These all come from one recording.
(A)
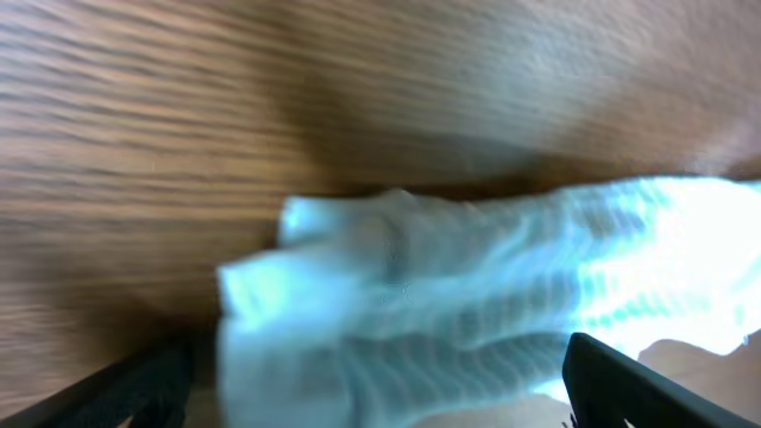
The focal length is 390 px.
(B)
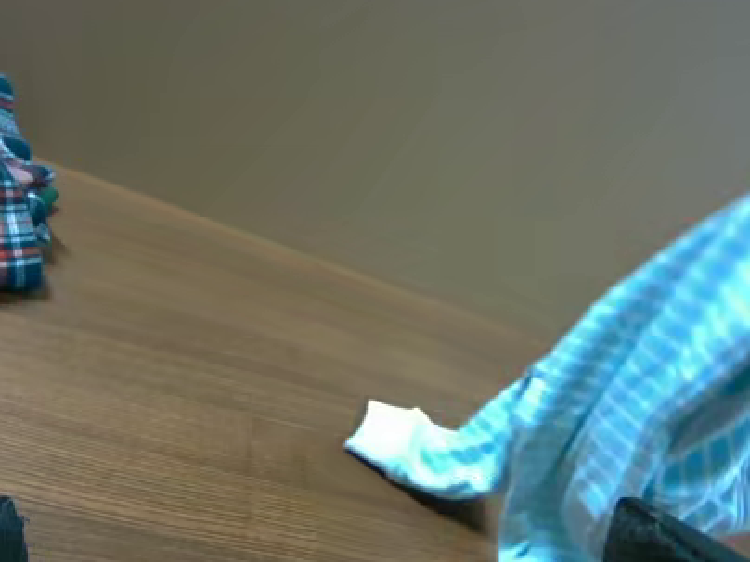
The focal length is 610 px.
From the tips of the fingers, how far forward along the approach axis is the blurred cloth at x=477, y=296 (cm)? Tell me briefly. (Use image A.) That'd be 3.3 centimeters.
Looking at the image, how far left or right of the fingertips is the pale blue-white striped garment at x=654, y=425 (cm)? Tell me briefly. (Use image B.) 14.8 centimeters to the right, more or less.
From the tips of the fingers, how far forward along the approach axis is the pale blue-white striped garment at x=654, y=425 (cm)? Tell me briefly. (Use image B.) About 14.5 centimeters, forward only.
